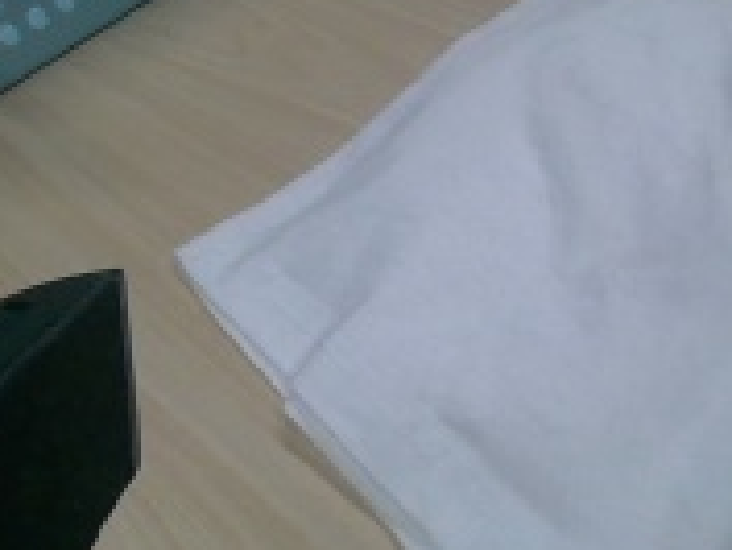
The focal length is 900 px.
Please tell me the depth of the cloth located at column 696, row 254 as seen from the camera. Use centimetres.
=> About 22.3 cm.
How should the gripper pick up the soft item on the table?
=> Pinch it gently near a corner or edge and lift slowly so it doesn't drag or bunch up.
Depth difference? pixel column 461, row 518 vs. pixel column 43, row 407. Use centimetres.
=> About 13.0 cm.
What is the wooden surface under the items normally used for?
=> Putting things on
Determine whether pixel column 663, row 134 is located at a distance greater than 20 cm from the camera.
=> Yep.
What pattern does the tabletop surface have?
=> Light wood grain
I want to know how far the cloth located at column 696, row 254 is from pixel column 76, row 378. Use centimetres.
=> About 18.3 cm.
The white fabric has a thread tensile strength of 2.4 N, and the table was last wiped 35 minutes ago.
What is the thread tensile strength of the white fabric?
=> The white fabric's thread tensile strength is 2.4 N.
